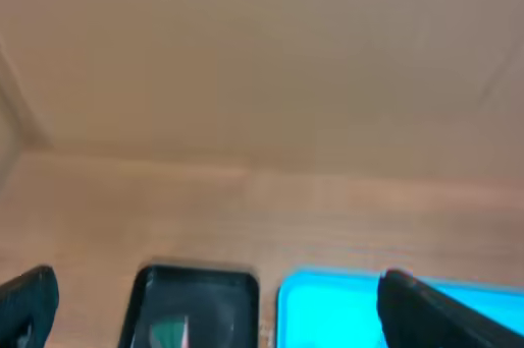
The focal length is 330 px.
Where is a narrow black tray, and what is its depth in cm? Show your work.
Position in the image: (207, 298)
Endpoints: (128, 306), (258, 306)
Apparent size = 258 - 128 = 130 px
True size ≈ 19.1 cm
Depth = focal length × true size / apparent size = 330 × 19.1 / 130 = 48.5 cm
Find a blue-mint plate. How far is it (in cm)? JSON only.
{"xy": [329, 319], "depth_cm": 48.5}
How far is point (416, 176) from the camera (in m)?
0.66
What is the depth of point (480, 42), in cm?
45.8
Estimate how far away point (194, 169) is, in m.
0.69
